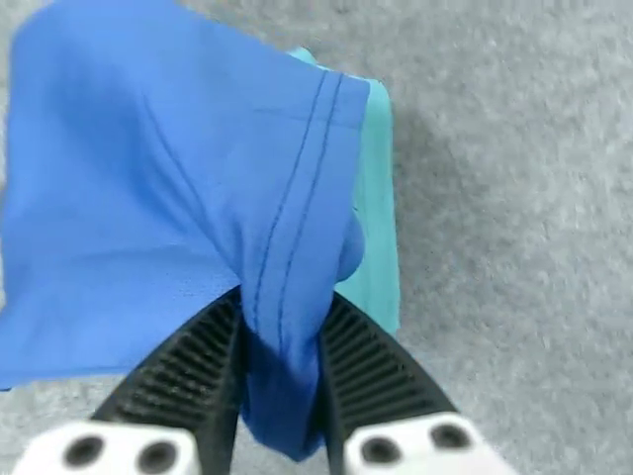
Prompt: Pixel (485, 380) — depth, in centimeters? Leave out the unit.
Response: 28.0

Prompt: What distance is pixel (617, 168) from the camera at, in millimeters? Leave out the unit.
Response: 292

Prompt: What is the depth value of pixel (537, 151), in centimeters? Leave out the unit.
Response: 28.7

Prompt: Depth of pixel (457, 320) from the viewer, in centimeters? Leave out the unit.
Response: 28.0

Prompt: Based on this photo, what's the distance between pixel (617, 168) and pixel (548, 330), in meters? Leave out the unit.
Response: 0.114

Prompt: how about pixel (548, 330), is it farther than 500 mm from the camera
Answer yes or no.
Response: No

